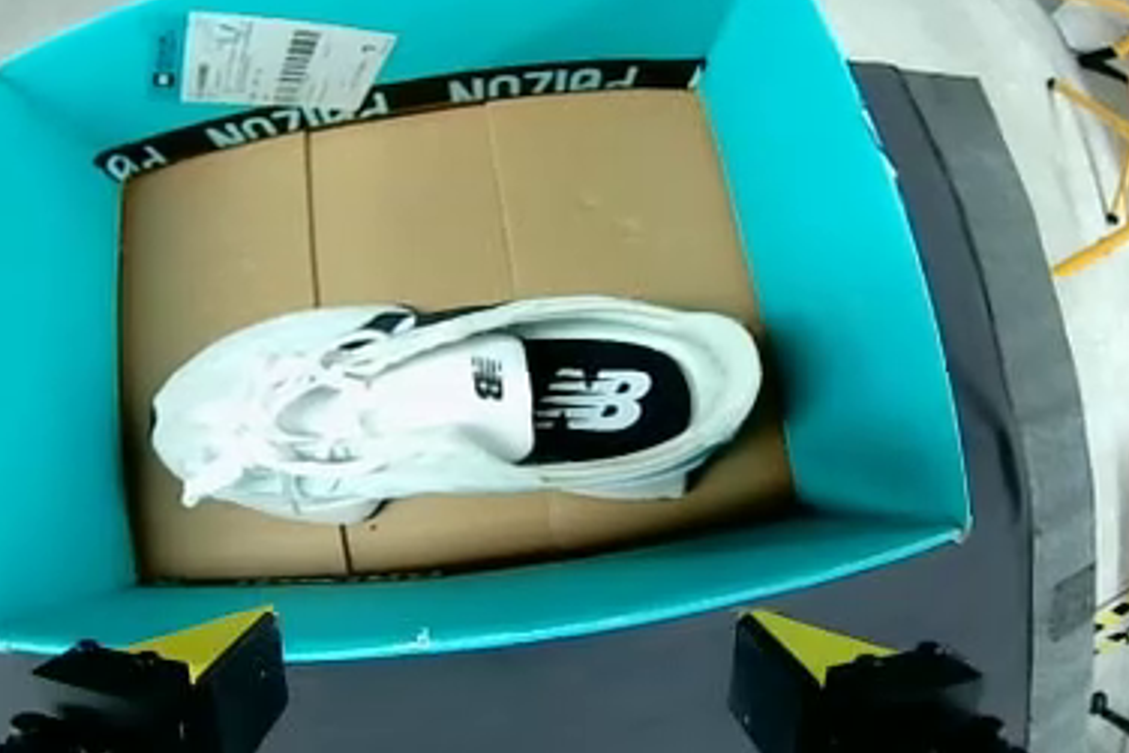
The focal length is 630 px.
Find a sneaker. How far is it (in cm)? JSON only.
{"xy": [322, 415], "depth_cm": 25.4}
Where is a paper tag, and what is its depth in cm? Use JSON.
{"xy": [241, 58], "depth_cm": 27.5}
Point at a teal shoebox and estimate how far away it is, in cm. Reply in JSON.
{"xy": [508, 10], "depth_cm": 28.0}
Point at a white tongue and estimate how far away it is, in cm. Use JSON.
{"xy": [469, 388], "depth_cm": 25.0}
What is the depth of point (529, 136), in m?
0.365
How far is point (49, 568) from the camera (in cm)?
24.4
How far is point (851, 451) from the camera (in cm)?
26.5
